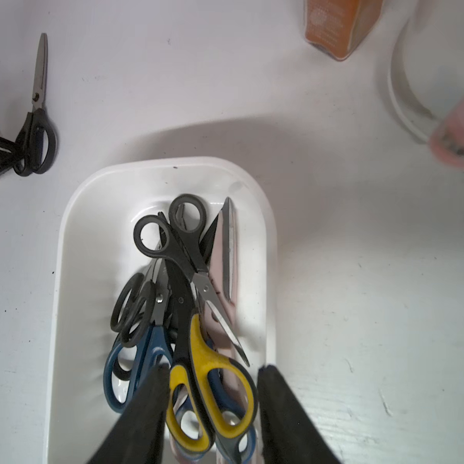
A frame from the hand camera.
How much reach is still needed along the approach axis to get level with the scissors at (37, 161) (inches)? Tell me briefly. About 9.3 inches along the axis.
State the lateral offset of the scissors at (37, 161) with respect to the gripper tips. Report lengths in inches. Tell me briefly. Best guess: 7.8 inches to the left.
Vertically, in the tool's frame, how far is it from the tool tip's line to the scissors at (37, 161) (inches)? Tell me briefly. 0.8 inches up relative to the gripper axis.
